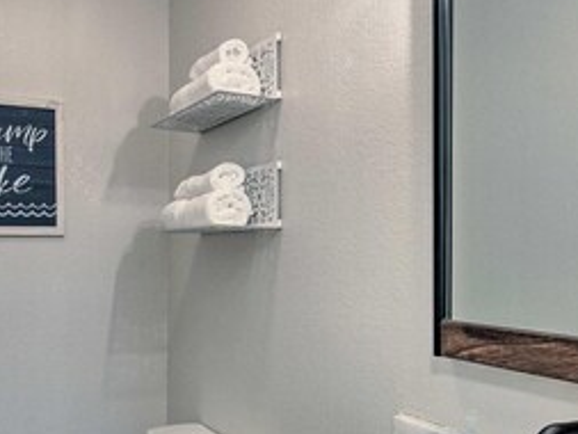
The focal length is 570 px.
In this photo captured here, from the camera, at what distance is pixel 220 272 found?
1731mm

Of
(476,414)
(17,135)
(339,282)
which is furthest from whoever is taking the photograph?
(17,135)

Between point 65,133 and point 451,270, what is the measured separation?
4.43 ft

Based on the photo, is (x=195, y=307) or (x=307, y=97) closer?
(x=307, y=97)

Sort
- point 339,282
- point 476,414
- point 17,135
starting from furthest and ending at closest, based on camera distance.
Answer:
point 17,135 → point 339,282 → point 476,414

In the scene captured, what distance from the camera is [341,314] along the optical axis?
130 cm

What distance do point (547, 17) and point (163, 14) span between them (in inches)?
57.8

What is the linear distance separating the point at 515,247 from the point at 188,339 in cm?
116

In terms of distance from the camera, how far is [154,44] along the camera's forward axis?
209 cm

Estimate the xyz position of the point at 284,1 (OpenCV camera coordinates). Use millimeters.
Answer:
(-32, -548, 1540)

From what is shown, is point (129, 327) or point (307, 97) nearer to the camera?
point (307, 97)

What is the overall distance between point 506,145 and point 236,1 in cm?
101

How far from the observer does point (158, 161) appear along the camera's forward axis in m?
2.06

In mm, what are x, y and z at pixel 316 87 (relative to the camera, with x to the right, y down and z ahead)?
(46, -297, 1408)

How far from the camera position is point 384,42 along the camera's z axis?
1.25 meters

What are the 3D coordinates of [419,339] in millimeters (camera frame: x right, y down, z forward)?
(232, 237, 1131)

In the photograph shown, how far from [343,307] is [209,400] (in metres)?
0.69

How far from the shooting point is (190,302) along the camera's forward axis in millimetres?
1866

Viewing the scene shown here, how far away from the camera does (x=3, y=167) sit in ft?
5.64

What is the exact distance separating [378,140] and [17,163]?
1.18 metres

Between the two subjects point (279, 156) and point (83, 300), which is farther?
point (83, 300)

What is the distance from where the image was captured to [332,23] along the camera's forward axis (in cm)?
138

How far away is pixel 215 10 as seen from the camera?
185cm
